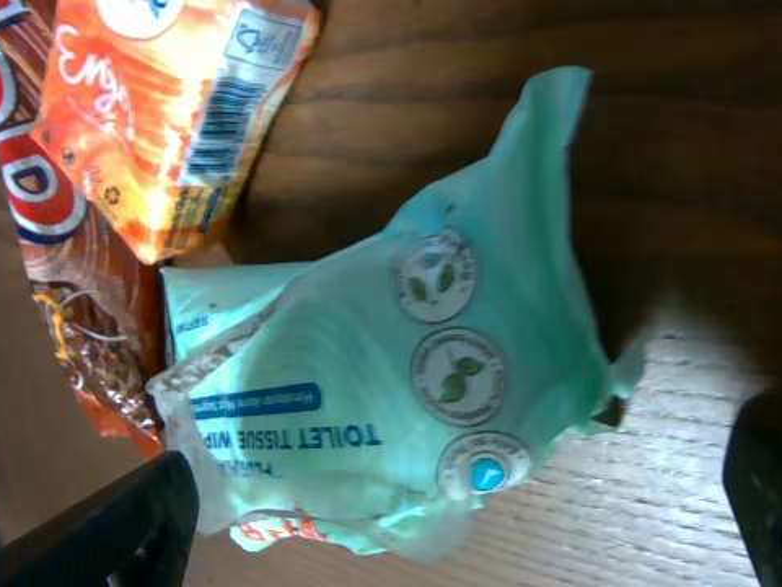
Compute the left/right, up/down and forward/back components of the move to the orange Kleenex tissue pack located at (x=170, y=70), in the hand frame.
5.6 cm left / 6.8 cm up / 4.4 cm forward
